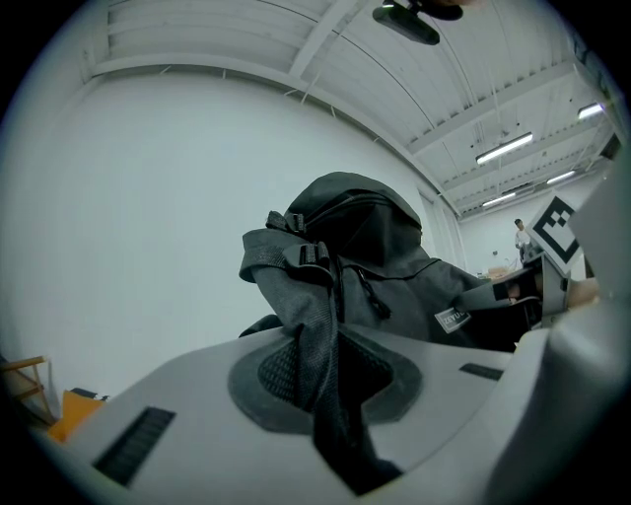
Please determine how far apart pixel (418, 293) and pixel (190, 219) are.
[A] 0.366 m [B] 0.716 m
B
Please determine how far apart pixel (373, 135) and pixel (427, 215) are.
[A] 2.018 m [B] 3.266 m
A
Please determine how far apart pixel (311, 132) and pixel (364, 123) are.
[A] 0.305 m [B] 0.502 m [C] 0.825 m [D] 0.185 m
C
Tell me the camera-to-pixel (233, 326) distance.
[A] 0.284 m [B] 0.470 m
B
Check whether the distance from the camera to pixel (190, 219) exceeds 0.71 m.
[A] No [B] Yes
A
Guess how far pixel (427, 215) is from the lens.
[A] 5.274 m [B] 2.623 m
B
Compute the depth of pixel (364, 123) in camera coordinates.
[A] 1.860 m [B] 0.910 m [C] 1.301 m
C
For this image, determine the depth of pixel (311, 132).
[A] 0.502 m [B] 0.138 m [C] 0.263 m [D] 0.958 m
D
